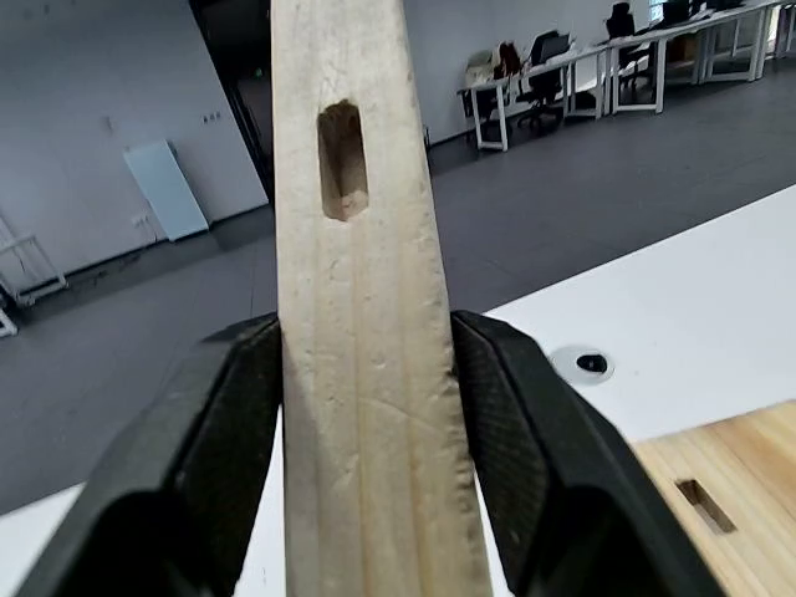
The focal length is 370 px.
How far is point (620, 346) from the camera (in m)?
0.405
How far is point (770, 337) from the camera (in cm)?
35.7
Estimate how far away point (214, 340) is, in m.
0.073
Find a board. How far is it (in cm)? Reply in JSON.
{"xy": [382, 521], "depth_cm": 7.4}
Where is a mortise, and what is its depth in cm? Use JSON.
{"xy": [719, 522], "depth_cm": 23.2}
